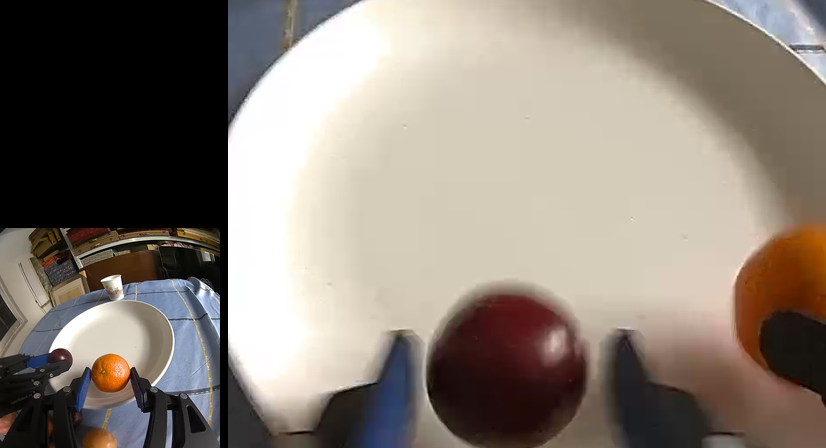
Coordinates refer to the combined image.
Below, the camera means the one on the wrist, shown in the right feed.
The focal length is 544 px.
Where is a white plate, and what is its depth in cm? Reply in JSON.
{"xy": [519, 117], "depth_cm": 23.4}
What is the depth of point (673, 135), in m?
0.233
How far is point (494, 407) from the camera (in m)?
0.110
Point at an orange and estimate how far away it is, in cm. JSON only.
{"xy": [810, 276], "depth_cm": 13.5}
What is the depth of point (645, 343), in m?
0.176
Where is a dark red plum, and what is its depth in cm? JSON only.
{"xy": [507, 373], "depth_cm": 11.1}
